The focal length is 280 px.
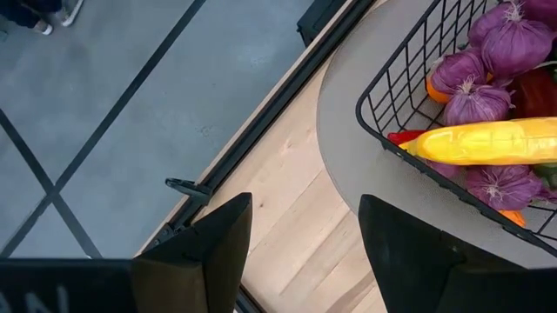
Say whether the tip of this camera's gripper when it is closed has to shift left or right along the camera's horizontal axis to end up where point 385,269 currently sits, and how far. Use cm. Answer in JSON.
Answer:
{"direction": "right", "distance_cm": 2.1}

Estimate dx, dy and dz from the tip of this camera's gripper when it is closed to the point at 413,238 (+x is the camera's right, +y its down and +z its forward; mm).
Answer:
(23, 1, -39)

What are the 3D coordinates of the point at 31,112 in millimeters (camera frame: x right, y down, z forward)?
(-1566, -285, 1751)

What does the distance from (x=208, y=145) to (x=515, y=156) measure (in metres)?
1.214

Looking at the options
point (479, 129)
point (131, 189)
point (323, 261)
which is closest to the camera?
point (479, 129)

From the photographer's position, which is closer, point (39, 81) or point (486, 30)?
point (486, 30)

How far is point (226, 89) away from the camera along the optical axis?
4.413 ft

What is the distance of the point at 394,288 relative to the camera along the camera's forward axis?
0.079m

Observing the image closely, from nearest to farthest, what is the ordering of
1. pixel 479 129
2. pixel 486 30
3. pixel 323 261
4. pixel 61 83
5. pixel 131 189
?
pixel 479 129 → pixel 486 30 → pixel 323 261 → pixel 131 189 → pixel 61 83

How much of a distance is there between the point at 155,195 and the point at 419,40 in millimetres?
1275

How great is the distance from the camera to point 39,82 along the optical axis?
1794 millimetres

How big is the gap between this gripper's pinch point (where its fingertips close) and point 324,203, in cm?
27.2

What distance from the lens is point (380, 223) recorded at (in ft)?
0.280

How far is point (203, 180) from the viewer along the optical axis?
0.429m

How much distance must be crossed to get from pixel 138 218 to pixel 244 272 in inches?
44.70

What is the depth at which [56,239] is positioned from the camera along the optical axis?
4.768 ft

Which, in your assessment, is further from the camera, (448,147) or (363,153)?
(363,153)

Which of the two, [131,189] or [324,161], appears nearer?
[324,161]

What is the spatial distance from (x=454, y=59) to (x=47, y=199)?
1960 millimetres

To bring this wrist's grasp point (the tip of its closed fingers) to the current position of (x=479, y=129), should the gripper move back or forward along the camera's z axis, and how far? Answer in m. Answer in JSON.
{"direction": "forward", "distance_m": 0.109}

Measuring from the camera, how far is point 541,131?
0.671 ft

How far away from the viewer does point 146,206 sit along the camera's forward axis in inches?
52.31

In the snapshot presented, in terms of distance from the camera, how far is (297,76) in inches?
16.46

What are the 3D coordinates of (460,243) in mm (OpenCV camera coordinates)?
(44, 21, 68)

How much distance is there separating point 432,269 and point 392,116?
1.061ft

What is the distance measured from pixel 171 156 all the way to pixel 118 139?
1.210 ft

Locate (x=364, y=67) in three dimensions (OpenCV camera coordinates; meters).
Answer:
(0.118, -0.128, 0.396)
